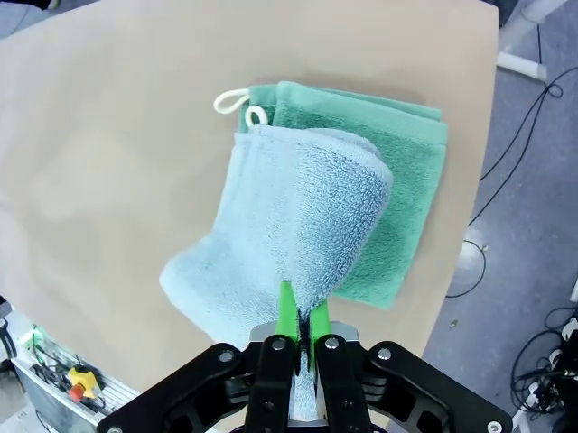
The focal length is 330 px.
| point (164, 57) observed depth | 31 cm |
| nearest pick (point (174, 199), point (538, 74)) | point (174, 199) |
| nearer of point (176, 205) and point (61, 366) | point (176, 205) |
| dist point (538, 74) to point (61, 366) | 188 cm |
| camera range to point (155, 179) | 35 cm |
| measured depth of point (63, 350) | 76 cm |
